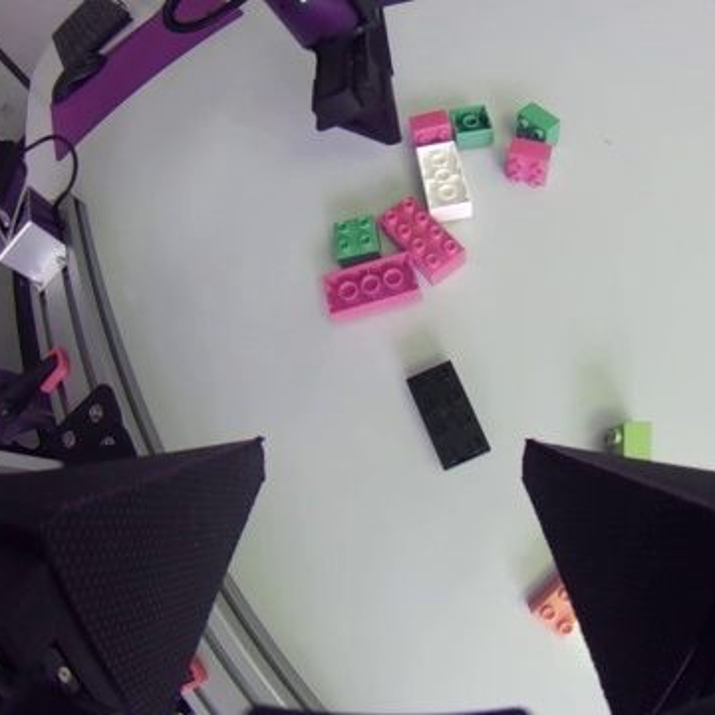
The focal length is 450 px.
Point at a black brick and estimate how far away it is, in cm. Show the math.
Pixel: (449, 414)
Edges: (425, 365), (467, 461)
Span in pixels = √((467 - 425)² + (461 - 365)²) = 105 px
Actual span ≈ 6.6 cm
Distance = focal length × actual span / span in pixels = 450 × 6.6 / 105 = 28.3 cm
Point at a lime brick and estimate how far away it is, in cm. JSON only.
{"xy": [632, 435], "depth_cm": 23.9}
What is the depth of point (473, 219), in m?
0.334
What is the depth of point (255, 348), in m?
0.331
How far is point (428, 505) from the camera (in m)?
0.277
